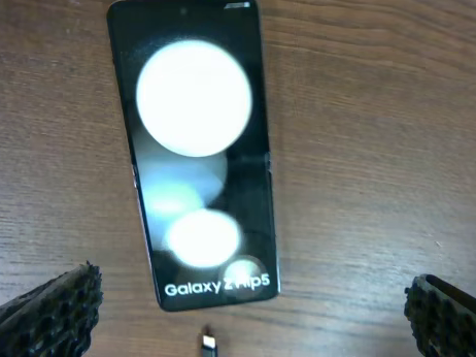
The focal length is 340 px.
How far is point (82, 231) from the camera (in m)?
0.182
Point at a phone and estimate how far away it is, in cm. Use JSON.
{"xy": [185, 40], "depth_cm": 15.6}
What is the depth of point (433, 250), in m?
0.201
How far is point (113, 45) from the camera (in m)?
0.155
